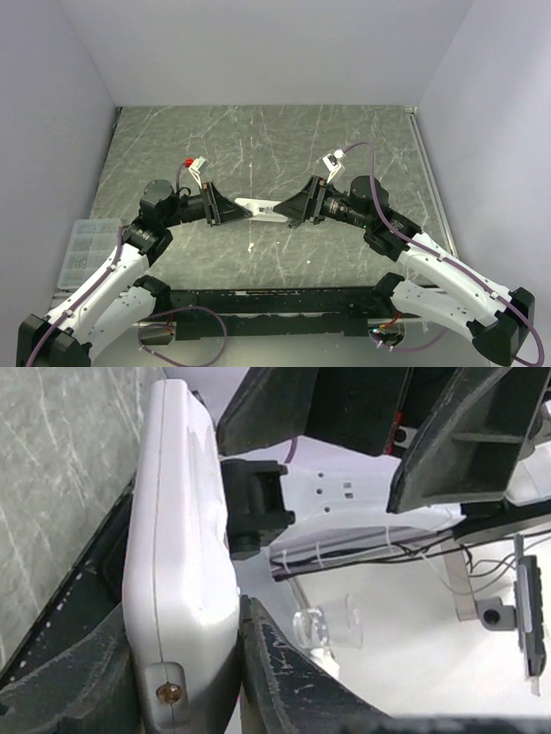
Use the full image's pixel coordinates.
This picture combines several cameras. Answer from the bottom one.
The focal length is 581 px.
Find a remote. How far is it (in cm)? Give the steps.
Location: (178, 549)
Edges: (123, 569), (234, 569)
Span in pixels = 234 - 123 = 111 px
Real span ≈ 2.1 cm
Distance from the camera = focal length · real span / span in pixels = 581 · 2.1 / 111 = 11.0 cm
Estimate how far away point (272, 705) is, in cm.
7.9
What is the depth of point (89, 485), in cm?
53.6
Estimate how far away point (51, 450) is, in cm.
49.8
